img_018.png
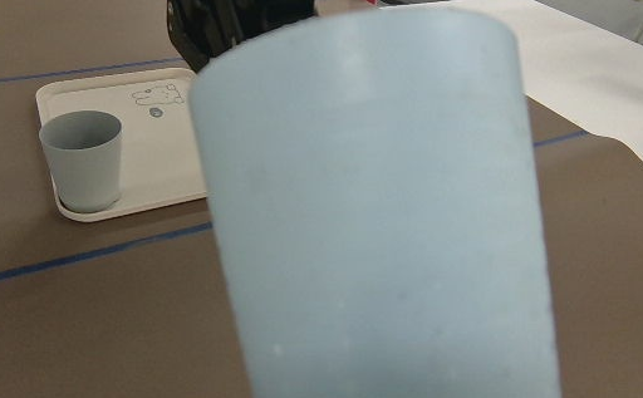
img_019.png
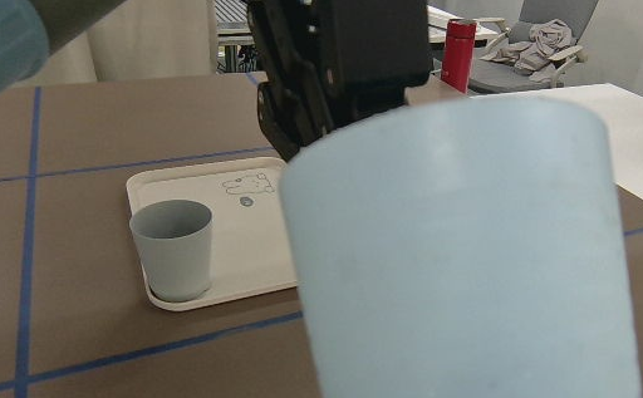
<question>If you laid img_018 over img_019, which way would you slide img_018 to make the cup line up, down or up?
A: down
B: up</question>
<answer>A</answer>
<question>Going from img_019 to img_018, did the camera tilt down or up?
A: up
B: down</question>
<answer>B</answer>
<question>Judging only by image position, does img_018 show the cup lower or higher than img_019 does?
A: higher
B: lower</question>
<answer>A</answer>
